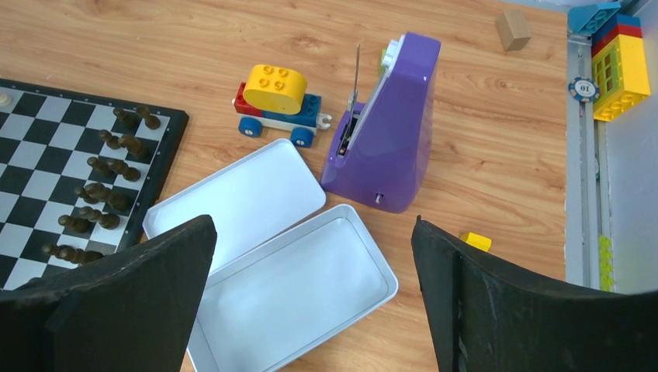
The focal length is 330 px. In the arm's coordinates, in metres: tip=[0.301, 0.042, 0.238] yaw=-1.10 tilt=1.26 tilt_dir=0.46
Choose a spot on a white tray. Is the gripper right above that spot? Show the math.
White tray: pixel (293, 287)
Where the gripper would land: (316, 277)
Error right in the picture ≈ -0.024 m
Error up in the picture ≈ -0.009 m
Picture right, in the arm's axes = (cos(yaw), sin(yaw)) = (cos(-1.10), sin(-1.10)) = (0.454, -0.891)
Picture up, in the arm's axes = (-sin(yaw), cos(yaw)) = (0.891, 0.454)
Move = error right · picture right + error up · picture up = -0.024 · (0.454, -0.891) + (-0.009) · (0.891, 0.454) = (-0.019, 0.017) m
Goal = tip + move = (0.301, 0.042) + (-0.019, 0.017) = (0.282, 0.059) m
Distance to move = √((-0.019)² + 0.017²) = 0.025 m
Lined up (within 0.02 m)? 0.025 ≥ 0.02, so no
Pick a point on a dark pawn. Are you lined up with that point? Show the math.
Dark pawn: pixel (151, 122)
Where the gripper would land: (316, 277)
Error right in the picture ≈ -0.195 m
Error up in the picture ≈ 0.172 m
Picture right, in the arm's axes = (cos(yaw), sin(yaw)) = (cos(-1.10), sin(-1.10)) = (0.454, -0.891)
Picture up, in the arm's axes = (-sin(yaw), cos(yaw)) = (0.891, 0.454)
Move = error right · picture right + error up · picture up = -0.195 · (0.454, -0.891) + 0.172 · (0.891, 0.454) = (0.065, 0.252) m
Goal = tip + move = (0.301, 0.042) + (0.065, 0.252) = (0.366, 0.294) m
Distance to move = √(0.065² + 0.252²) = 0.260 m
Lined up (within 0.02 m)? 0.260 ≥ 0.02, so no
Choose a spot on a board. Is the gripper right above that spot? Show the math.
Board: pixel (53, 119)
Where the gripper would land: (316, 277)
Error right in the picture ≈ -0.320 m
Error up in the picture ≈ 0.181 m
Picture right, in the arm's axes = (cos(yaw), sin(yaw)) = (cos(-1.10), sin(-1.10)) = (0.454, -0.891)
Picture up, in the arm's axes = (-sin(yaw), cos(yaw)) = (0.891, 0.454)
Move = error right · picture right + error up · picture up = -0.320 · (0.454, -0.891) + 0.181 · (0.891, 0.454) = (0.016, 0.367) m
Goal = tip + move = (0.301, 0.042) + (0.016, 0.367) = (0.317, 0.409) m
Distance to move = √(0.016² + 0.367²) = 0.367 m
Lined up (within 0.02 m)? 0.367 ≥ 0.02, so no
